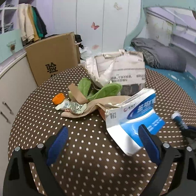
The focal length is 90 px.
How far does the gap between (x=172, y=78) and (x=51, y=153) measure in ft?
4.134

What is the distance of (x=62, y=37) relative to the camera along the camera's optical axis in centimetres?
58.2

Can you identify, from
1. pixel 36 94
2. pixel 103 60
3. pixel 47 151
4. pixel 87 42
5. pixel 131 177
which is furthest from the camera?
pixel 87 42

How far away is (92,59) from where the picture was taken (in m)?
0.207

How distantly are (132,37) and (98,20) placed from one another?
64.3cm

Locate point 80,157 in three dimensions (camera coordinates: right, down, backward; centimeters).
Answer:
(-2.8, 9.3, -12.4)

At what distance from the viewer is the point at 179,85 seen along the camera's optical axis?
75.7 centimetres

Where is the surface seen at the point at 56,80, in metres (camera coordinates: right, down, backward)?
(-0.140, -0.057, -0.283)

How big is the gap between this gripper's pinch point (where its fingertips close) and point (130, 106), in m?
0.051

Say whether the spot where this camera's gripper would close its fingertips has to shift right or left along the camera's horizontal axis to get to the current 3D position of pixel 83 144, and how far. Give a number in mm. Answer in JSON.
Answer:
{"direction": "left", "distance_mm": 32}

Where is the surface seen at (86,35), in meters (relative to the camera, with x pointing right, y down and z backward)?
(-0.190, -0.958, -1.190)

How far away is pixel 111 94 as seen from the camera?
6.94 inches

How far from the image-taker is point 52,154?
67 millimetres

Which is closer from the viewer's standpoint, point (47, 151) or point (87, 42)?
point (47, 151)

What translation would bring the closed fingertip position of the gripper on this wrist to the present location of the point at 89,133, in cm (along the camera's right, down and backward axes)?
(-2.2, 2.4, -2.6)

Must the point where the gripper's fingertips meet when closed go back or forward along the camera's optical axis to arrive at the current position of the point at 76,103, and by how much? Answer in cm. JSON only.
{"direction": "forward", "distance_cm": 4.6}

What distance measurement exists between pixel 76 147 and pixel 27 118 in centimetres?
14.9

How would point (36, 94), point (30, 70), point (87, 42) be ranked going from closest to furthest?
point (36, 94) < point (30, 70) < point (87, 42)

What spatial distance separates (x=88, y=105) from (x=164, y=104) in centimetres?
19.3

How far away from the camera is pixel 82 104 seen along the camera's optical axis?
0.169 m

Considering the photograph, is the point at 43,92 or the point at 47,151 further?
the point at 43,92

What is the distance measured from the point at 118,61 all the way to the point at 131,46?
1.472 metres

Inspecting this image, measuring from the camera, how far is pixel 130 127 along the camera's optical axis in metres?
0.145

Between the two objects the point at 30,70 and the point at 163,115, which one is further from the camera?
the point at 30,70

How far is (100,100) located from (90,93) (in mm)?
37

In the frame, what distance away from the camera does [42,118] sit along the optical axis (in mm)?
178

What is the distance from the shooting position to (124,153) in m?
0.125
